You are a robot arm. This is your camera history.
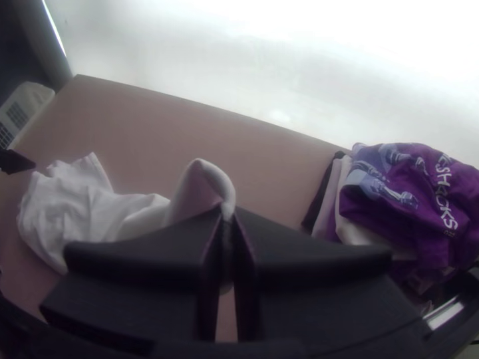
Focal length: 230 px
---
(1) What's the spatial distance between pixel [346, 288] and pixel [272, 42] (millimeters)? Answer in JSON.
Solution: {"value_mm": 524}
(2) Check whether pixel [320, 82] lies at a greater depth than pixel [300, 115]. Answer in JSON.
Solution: {"value": false}
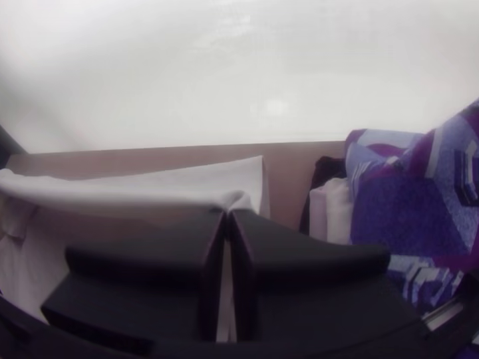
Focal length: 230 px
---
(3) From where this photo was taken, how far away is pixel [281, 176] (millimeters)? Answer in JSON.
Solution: {"value_mm": 224}
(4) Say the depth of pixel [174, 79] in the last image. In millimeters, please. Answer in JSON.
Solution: {"value_mm": 324}
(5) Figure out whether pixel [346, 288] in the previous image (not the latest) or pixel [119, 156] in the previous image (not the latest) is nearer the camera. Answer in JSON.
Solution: {"value": "pixel [346, 288] in the previous image (not the latest)"}
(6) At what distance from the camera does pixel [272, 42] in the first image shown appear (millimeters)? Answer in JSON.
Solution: {"value_mm": 444}
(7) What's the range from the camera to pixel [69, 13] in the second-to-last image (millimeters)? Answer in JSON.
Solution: {"value_mm": 519}
